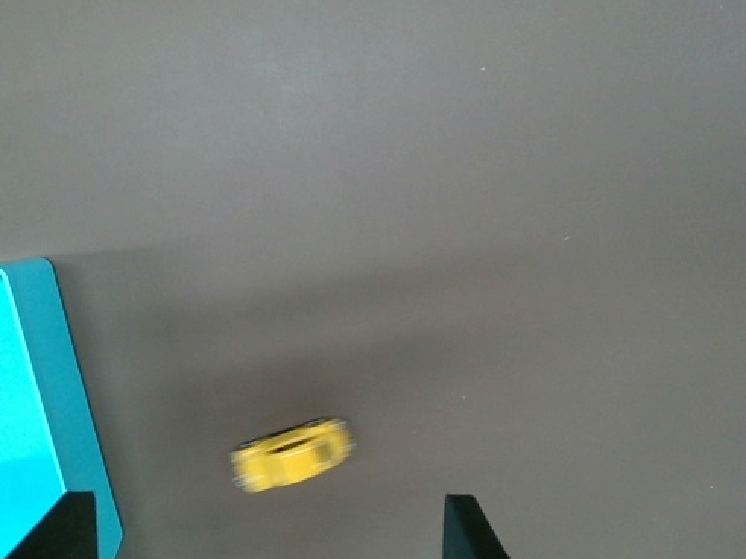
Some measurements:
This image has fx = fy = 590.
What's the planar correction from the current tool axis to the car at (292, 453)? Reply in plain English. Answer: The in-plane displacement from the gripper axis to the car at (292, 453) amounts to 0.006 m left and 0.122 m down.
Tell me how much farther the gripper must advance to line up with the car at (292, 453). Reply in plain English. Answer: Depth-wise, along the approach, the car at (292, 453) lies in front of the fingers by 0.351 m.
